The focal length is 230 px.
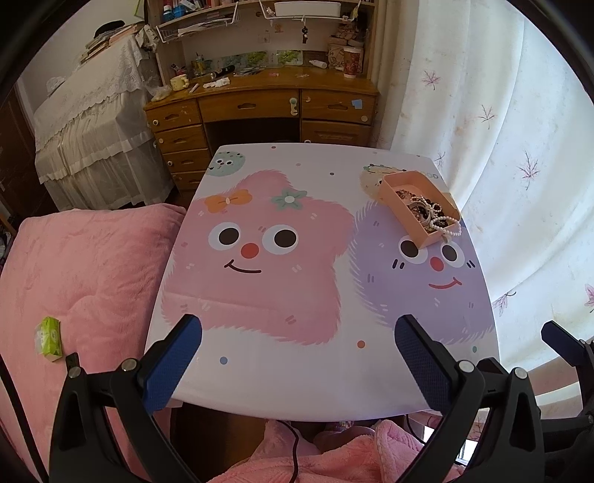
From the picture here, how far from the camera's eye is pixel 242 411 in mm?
271

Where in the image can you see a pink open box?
(394, 186)

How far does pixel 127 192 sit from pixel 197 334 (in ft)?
5.460

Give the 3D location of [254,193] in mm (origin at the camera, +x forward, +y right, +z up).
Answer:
(501, -94, 133)

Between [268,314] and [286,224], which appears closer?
[268,314]

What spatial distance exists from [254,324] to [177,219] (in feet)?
1.764

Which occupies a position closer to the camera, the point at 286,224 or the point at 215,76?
the point at 286,224

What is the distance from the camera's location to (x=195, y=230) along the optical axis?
0.450 m

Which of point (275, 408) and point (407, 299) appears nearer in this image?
point (275, 408)

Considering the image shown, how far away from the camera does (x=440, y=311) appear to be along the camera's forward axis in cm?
34.3

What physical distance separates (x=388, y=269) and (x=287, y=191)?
10.87 inches

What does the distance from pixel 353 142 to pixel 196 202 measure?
84.2 centimetres

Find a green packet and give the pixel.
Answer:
[48, 338]

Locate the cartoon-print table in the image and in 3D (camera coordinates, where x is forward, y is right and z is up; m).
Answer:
(297,379), at (0.299, 0.003, -0.187)

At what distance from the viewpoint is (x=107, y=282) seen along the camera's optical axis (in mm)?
523

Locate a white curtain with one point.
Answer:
(520, 149)

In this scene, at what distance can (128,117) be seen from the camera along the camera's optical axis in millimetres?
843

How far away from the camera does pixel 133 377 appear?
0.057 m

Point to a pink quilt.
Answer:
[74, 279]

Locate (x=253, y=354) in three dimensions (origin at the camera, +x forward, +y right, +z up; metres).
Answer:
(0.320, -0.064, -0.155)

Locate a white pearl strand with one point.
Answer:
(454, 231)

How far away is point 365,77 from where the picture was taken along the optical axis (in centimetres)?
89.8

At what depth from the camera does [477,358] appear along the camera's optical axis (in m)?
0.286
